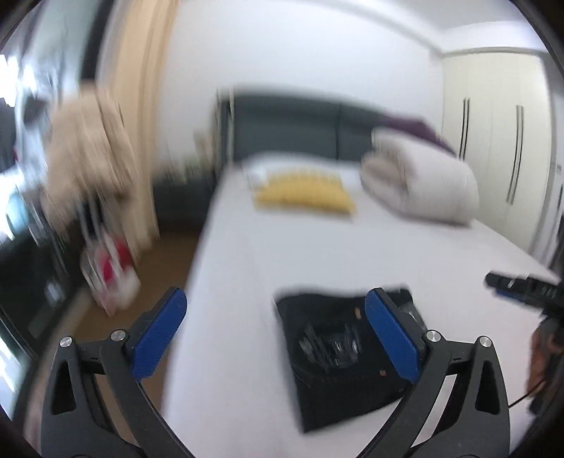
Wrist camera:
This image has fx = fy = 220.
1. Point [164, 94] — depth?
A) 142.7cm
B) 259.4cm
A
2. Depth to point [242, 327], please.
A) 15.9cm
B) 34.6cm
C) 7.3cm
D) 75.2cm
B
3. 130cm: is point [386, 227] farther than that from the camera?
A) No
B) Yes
A
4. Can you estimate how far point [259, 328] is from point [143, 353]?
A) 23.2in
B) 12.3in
B
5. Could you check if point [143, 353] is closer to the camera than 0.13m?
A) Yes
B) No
A
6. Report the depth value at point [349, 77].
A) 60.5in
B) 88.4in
A
